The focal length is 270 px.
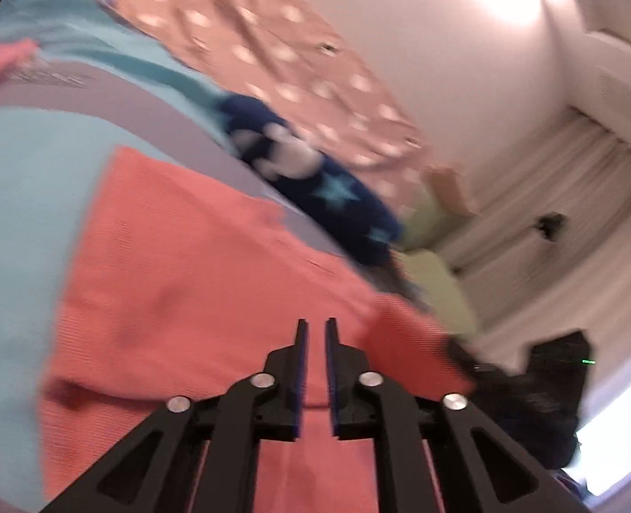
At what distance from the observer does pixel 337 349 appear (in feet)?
0.335

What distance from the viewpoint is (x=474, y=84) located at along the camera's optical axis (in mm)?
1078

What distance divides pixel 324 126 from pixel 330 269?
28.59 inches

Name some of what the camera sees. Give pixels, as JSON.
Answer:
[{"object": "turquoise blanket", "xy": [5, 200]}]

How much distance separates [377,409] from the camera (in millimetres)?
69

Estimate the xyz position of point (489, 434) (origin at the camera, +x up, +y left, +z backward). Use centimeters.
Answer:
(-4.7, -4.6, -5.0)

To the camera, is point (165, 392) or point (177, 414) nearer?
point (177, 414)

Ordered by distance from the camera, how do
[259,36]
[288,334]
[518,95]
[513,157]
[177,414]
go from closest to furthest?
[177,414], [288,334], [259,36], [518,95], [513,157]

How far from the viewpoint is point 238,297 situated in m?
0.173

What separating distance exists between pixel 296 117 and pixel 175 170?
66.7 centimetres

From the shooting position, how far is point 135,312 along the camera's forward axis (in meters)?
0.105

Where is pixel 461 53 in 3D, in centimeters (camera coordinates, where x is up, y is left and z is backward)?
(103.2, -73.9, -95.0)

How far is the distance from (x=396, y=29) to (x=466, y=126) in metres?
0.698

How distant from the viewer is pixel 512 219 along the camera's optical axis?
4.195 feet

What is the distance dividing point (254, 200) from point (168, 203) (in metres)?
0.097

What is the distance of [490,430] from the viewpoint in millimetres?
51

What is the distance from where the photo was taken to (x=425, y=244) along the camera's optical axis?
1563mm

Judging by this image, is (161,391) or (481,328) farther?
(481,328)
